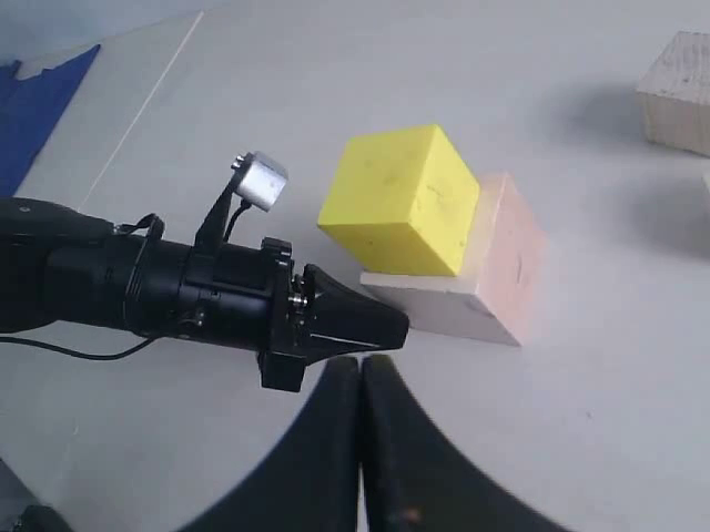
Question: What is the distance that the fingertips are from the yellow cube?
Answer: 17.1 cm

